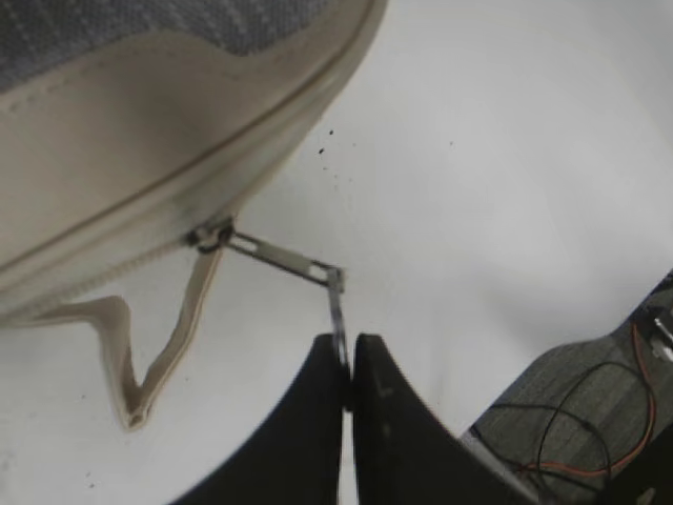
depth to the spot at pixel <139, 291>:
23.8 centimeters
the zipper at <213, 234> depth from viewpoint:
24.9 centimeters
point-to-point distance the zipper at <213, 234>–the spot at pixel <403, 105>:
12.4 centimeters
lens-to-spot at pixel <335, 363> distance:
10.1 centimeters
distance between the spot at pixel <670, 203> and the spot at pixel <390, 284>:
20.9 centimeters
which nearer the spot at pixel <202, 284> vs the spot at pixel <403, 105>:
the spot at pixel <202, 284>
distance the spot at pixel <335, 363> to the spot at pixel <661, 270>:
32.1 centimeters
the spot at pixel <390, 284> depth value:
27.9 centimeters
